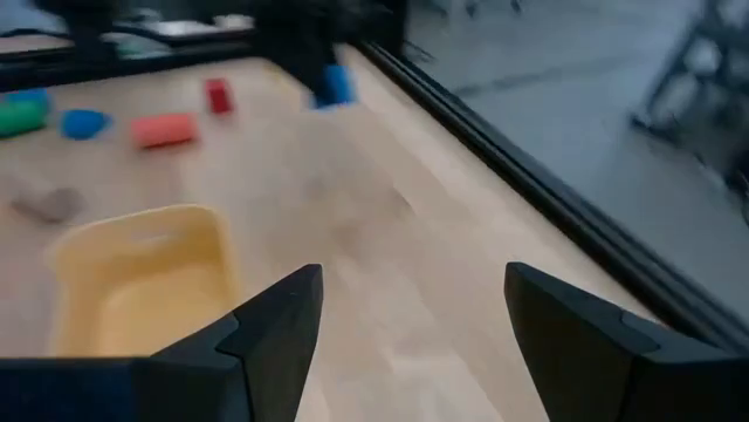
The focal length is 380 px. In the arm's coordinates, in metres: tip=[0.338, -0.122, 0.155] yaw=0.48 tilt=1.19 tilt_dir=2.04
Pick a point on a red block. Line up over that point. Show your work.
Red block: pixel (217, 87)
Spot straight below the gripper: below the image
Gap right in the image ≈ -0.197 m
Gap up in the image ≈ 0.358 m
Image right, in the arm's axes = (cos(yaw), sin(yaw)) = (cos(0.48), sin(0.48)) = (0.887, 0.462)
Image up, in the arm's axes = (-sin(yaw), cos(yaw)) = (-0.462, 0.887)
Move = gap right × image right + gap up × image up = -0.197 × (0.887, 0.462) + 0.358 × (-0.462, 0.887) = (-0.340, 0.227) m
New position = tip + move = (0.338, -0.122) + (-0.340, 0.227) = (-0.002, 0.105) m
Distance to move = √((-0.340)² + 0.227²) = 0.409 m
Lined up before the move (within 0.02 m)? 0.409 ≥ 0.02, so no
